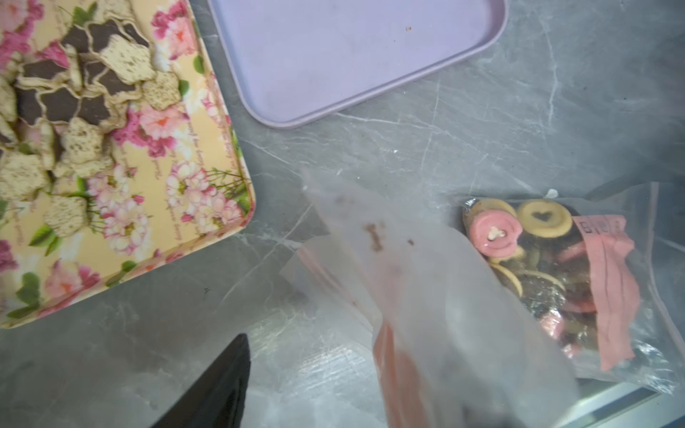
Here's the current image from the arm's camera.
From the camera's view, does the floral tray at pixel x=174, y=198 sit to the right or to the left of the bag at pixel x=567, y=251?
left
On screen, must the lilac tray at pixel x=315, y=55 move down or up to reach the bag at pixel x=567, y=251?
down
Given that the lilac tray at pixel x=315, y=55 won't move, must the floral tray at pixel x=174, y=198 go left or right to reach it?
right
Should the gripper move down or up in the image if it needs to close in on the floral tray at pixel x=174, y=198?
up
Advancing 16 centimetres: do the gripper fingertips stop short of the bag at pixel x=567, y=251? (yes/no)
no
